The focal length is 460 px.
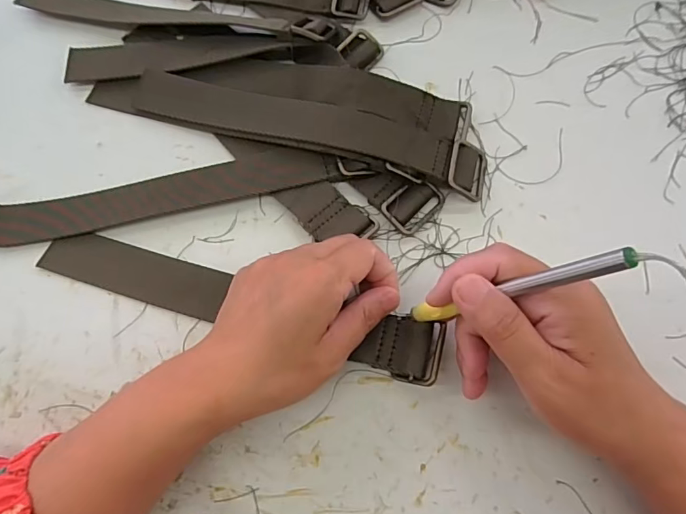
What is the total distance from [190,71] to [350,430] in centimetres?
29.1

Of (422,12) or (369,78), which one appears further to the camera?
(422,12)

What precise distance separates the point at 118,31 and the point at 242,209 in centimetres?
19.9

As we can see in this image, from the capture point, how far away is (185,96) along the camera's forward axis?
35.1 centimetres

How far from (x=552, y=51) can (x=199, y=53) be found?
283 millimetres

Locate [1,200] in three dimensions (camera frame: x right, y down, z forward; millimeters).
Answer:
(-248, -41, 326)

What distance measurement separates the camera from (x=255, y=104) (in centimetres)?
34.8

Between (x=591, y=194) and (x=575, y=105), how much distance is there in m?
0.076

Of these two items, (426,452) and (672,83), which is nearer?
(426,452)

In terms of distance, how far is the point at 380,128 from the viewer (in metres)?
0.328

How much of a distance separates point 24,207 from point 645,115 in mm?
464

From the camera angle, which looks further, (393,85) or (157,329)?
(393,85)

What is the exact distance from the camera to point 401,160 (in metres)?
0.319

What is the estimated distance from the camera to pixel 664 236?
317 mm

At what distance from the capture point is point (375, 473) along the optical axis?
27.1 centimetres

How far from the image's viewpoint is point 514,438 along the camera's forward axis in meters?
0.277

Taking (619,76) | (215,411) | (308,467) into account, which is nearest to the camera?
(215,411)

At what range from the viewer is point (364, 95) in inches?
13.22

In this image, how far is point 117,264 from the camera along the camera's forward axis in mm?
313

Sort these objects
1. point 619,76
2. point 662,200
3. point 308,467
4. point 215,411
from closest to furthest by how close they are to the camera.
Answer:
point 215,411, point 308,467, point 662,200, point 619,76

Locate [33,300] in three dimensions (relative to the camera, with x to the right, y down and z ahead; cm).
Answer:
(-20.6, 2.9, 29.9)

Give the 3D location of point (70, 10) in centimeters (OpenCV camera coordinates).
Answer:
(-23.3, -21.1, 38.2)

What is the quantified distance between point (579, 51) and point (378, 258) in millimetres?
254
